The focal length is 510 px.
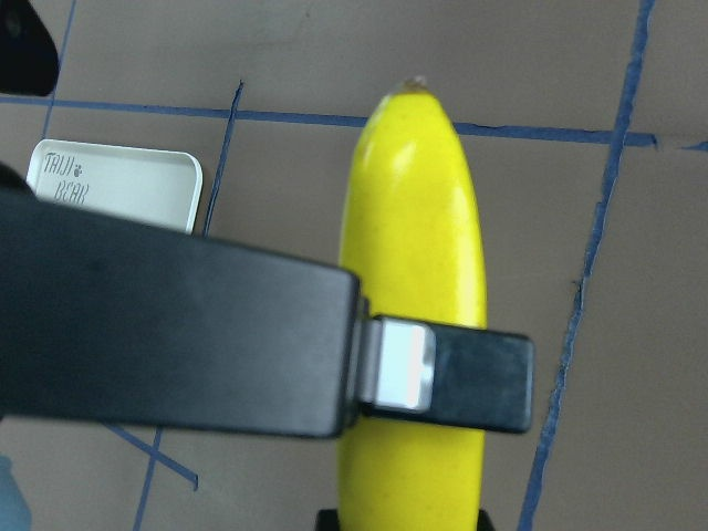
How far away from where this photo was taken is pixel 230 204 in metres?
0.568

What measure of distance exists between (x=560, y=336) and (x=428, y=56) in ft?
0.880

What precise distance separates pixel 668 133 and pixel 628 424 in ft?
0.668

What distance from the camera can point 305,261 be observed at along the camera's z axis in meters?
0.076

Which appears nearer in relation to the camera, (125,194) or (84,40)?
(125,194)

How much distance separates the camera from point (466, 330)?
9.8 cm

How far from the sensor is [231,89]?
23.13 inches

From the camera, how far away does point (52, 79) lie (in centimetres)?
18.1

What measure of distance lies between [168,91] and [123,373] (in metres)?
0.657

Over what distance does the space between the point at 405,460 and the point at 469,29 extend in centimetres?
42.2

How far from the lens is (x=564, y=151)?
391 mm

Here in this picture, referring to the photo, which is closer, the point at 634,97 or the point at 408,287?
the point at 408,287

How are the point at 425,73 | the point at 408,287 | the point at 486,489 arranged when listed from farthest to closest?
the point at 425,73
the point at 486,489
the point at 408,287

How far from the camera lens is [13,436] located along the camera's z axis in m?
0.739

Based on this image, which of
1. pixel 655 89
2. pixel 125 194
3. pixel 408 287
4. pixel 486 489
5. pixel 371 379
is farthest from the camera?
pixel 125 194

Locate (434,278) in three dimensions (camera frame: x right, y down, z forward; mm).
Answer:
(17, 3, 111)

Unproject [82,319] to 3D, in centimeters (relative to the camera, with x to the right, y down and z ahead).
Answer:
(-3.5, 0.7, 6.5)

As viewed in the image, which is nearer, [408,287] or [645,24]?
[408,287]

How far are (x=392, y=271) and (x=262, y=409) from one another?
0.048 metres

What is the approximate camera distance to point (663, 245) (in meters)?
0.351

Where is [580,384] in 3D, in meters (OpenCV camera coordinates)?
(0.162, 0.087, 0.368)

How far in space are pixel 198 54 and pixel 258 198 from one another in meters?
0.219

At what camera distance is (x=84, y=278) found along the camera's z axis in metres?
0.065
